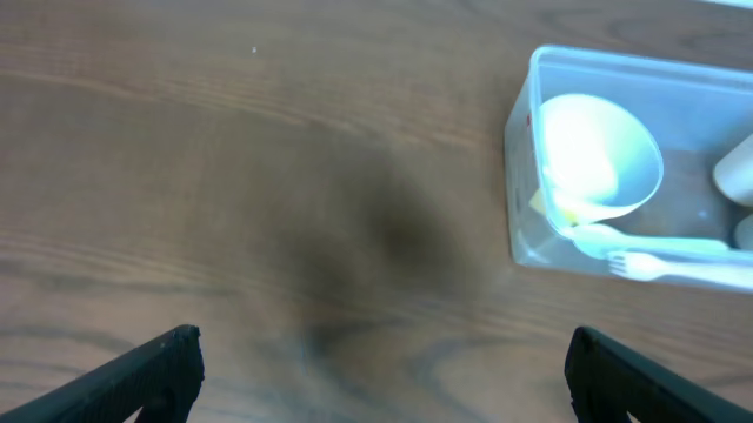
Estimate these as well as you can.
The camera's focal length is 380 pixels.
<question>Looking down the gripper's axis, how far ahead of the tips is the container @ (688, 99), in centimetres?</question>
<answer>30.4</answer>
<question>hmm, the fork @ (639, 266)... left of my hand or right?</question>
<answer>right</answer>
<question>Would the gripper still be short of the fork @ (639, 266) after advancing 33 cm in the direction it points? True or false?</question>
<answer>false</answer>
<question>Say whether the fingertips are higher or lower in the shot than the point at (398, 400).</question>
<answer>higher</answer>
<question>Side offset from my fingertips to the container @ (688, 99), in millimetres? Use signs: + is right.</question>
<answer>+296</answer>
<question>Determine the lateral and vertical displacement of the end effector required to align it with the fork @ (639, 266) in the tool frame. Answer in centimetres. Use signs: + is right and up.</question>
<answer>+21.2, -10.4</answer>
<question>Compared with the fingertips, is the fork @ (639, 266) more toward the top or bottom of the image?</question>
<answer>top</answer>
